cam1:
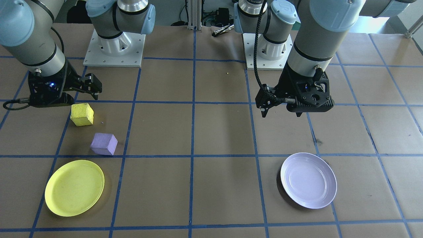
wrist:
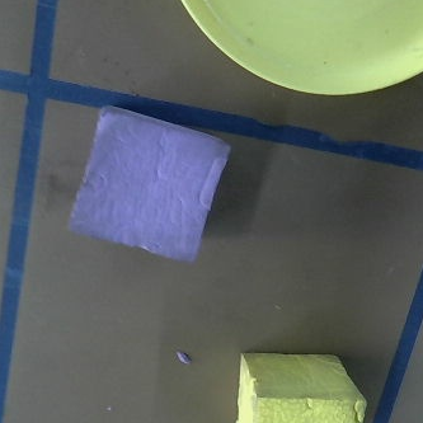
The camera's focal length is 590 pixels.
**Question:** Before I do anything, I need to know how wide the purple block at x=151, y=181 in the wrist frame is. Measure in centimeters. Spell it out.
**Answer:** six centimetres

